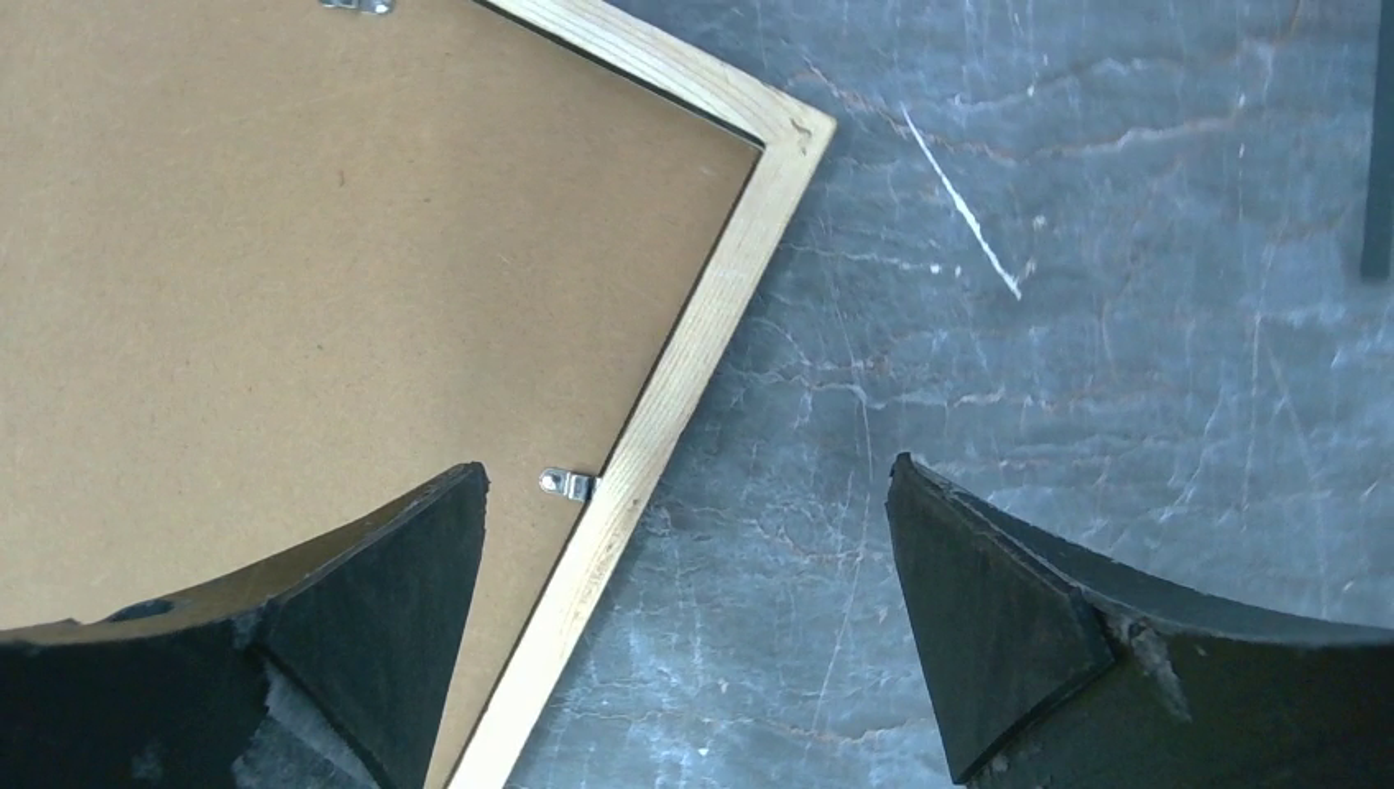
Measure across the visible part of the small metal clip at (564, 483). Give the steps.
True span: about 1.8 cm
Edges: (539, 477), (594, 491)
Span in pixels = sqrt((594 - 539)^2 + (491 - 477)^2) = 57 px
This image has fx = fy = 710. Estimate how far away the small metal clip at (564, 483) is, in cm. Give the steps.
Distance = focal length * true span / span in pixels = 710 * 1.8 / 57 = 22.4 cm
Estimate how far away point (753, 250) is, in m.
0.202
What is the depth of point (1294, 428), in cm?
22.3
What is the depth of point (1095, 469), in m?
0.226
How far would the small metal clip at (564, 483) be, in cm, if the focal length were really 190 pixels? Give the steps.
Distance = focal length * true span / span in pixels = 190 * 1.8 / 57 = 6.0 cm
